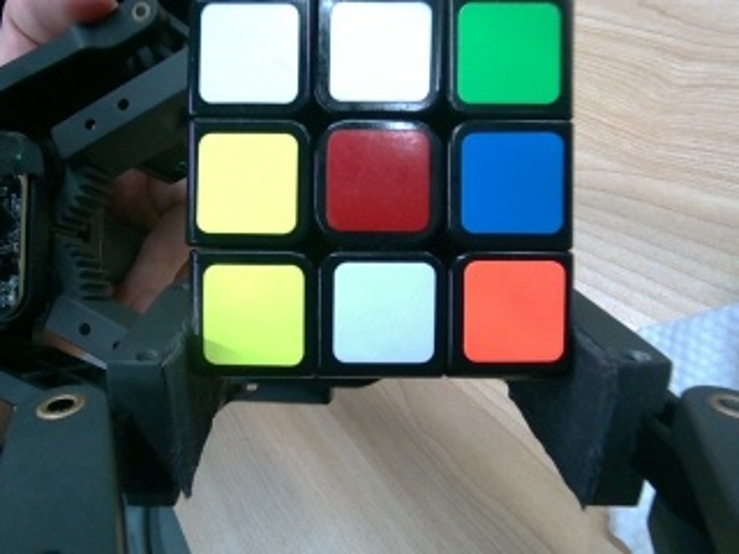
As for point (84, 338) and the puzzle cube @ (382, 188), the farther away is point (84, 338).
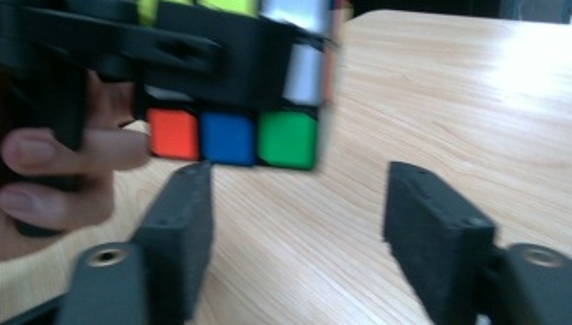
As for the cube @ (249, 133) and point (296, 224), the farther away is point (296, 224).
